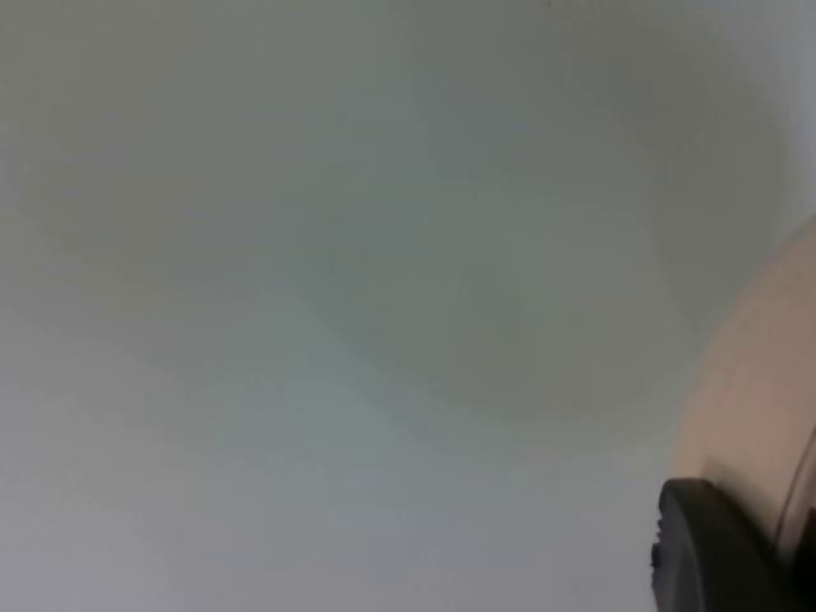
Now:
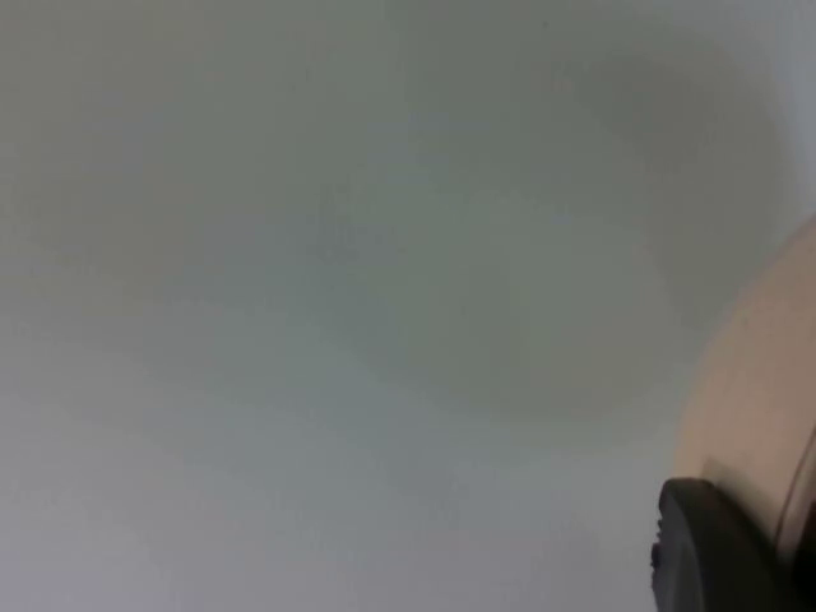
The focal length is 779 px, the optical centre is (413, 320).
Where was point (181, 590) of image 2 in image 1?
[184, 575]
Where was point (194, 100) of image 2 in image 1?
[194, 81]
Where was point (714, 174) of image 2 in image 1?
[720, 157]
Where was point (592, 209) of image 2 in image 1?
[596, 193]
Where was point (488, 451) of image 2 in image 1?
[491, 437]
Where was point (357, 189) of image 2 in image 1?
[359, 172]
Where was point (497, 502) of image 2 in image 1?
[500, 488]
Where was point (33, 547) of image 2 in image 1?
[35, 532]
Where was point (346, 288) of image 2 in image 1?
[348, 273]
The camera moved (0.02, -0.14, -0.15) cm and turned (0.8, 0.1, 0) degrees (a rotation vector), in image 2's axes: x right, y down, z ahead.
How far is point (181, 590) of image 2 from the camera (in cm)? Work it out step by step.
Same point in image 1: (184, 575)
Lens distortion: small
Without the rotation = (184, 575) rotated by (-0.8, -0.1, 0) degrees = (181, 587)
Disparity in y = 587 - 590 = -3 px, too small to triangulate
Depth: about 23.5 cm
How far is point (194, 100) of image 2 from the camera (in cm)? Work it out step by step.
Same point in image 1: (194, 81)
Lens distortion: small
Without the rotation = (194, 81) rotated by (-0.8, -0.1, 0) degrees = (193, 93)
Disparity in y = 93 - 100 = -7 px, too small to triangulate
Depth: about 21.0 cm
